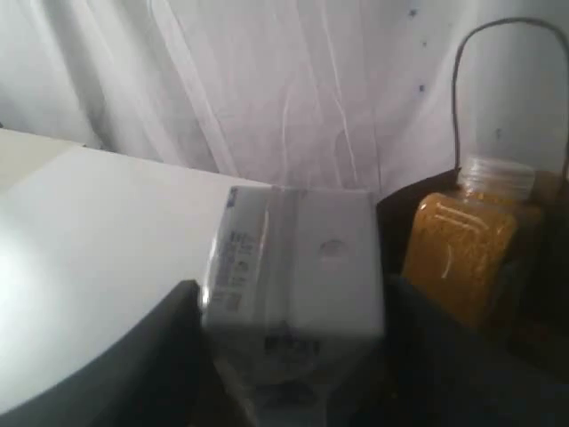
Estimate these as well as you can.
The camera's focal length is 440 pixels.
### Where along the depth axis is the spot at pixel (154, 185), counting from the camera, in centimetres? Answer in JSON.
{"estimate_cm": 81.8}

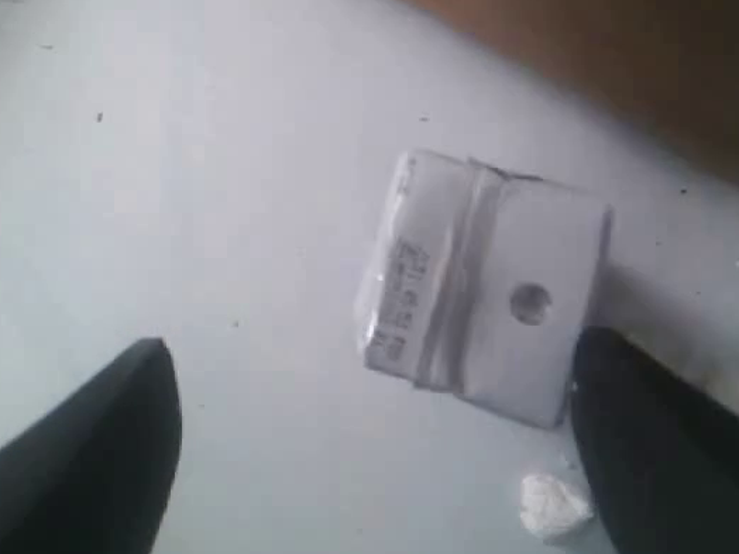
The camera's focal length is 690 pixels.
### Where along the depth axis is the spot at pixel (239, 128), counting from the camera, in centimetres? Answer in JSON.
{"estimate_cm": 25.6}

